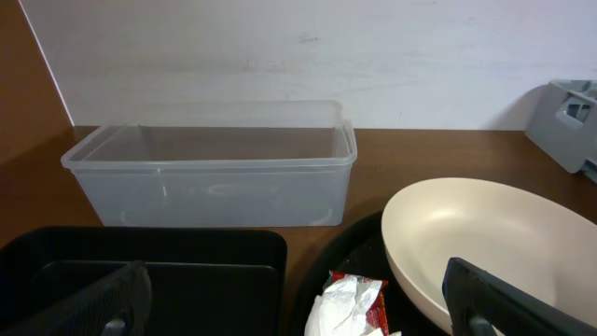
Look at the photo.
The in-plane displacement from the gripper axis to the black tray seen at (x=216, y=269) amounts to 3 inches left and 6 inches down.
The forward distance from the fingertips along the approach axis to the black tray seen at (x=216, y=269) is 6 inches.
